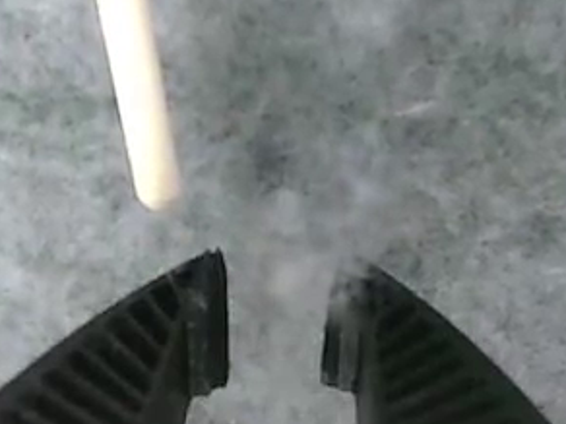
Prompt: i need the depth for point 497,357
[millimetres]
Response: 137 mm

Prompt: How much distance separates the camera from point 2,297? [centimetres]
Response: 13.5 cm

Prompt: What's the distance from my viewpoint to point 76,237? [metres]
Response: 0.129 m

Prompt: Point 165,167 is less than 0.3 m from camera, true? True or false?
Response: true

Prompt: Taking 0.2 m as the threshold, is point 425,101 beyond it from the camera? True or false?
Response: false

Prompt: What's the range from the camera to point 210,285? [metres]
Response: 0.116 m

